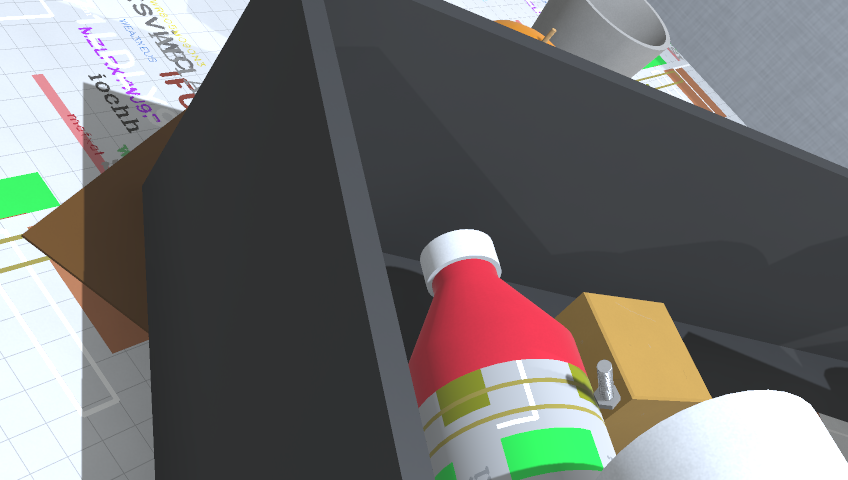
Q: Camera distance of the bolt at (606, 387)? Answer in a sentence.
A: The bolt at (606, 387) sits 32.4 cm from the camera.
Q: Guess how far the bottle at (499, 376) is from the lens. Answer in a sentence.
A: The bottle at (499, 376) is at a depth of 32.1 cm.
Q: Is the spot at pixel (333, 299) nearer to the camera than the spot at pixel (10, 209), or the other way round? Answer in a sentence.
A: Of the two, the spot at pixel (10, 209) and the spot at pixel (333, 299), the one nearest the camera is the spot at pixel (333, 299).
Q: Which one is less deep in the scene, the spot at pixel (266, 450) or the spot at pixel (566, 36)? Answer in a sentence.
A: When the spot at pixel (266, 450) and the spot at pixel (566, 36) are compared by distance to the camera, the closer is the spot at pixel (266, 450).
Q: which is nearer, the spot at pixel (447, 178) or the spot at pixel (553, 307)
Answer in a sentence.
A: Looking at the spot at pixel (447, 178) and the spot at pixel (553, 307), what sits nearer the lens is the spot at pixel (447, 178).
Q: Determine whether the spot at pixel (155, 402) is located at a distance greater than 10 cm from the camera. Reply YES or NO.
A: YES.
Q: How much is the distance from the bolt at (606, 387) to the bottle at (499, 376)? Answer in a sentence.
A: The straight-line distance between the bolt at (606, 387) and the bottle at (499, 376) is 3.6 cm.
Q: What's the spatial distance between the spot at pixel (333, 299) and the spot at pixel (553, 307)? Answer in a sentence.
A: The spot at pixel (553, 307) lies at a distance from the spot at pixel (333, 299) of about 25.1 cm.
